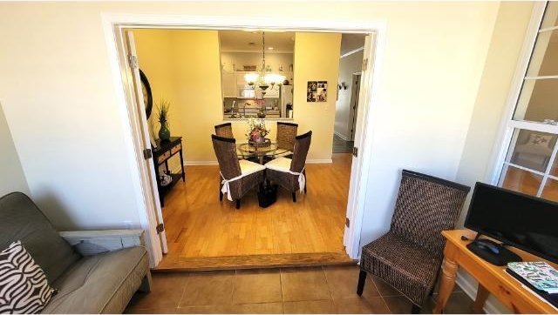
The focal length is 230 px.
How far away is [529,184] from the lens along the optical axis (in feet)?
4.75

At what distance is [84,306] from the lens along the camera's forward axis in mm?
1243

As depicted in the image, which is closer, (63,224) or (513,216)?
(513,216)

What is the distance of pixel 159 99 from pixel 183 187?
1535 millimetres

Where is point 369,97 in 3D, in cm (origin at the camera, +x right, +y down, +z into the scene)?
(70, -46, 176)

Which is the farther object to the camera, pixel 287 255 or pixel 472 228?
pixel 287 255

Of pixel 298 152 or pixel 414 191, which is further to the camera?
pixel 298 152

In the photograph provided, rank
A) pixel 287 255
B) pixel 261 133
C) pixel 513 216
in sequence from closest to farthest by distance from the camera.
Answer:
1. pixel 513 216
2. pixel 287 255
3. pixel 261 133

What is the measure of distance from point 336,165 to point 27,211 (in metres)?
4.50

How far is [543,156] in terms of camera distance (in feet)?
4.52

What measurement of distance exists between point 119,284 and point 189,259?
0.75 m

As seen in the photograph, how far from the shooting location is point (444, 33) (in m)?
1.61

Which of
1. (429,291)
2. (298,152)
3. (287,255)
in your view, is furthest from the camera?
(298,152)

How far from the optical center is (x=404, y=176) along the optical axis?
6.01ft

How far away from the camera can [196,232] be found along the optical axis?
8.45 ft

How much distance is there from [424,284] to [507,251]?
498mm

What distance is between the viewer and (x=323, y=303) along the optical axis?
1759 millimetres

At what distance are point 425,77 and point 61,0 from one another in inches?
99.9

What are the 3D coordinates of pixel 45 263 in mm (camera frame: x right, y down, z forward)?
(-1499, 681, 1456)

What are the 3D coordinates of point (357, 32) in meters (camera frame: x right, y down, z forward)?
(0.57, -0.91, 1.64)

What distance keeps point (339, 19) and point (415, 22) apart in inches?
21.3

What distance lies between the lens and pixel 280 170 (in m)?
3.18

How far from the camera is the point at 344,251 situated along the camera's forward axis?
225 cm
